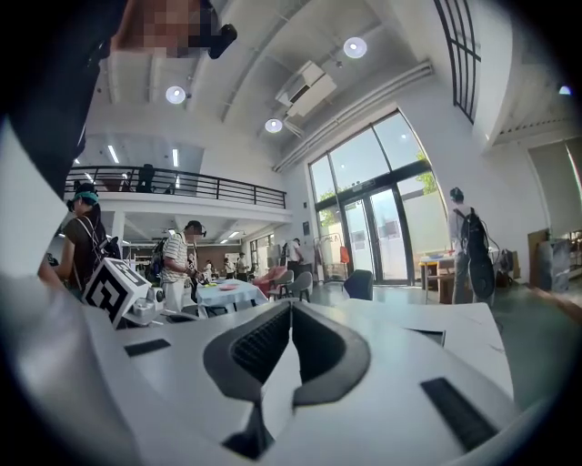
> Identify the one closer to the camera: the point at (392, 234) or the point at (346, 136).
The point at (392, 234)
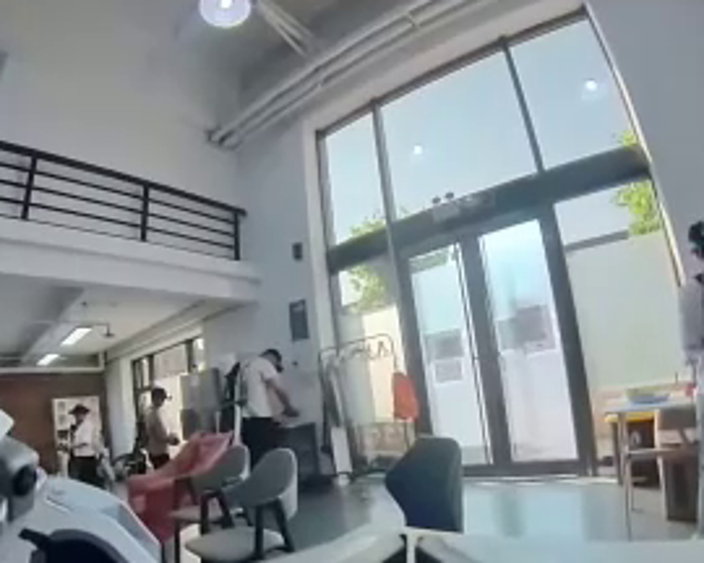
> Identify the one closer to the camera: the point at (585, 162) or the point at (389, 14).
The point at (585, 162)
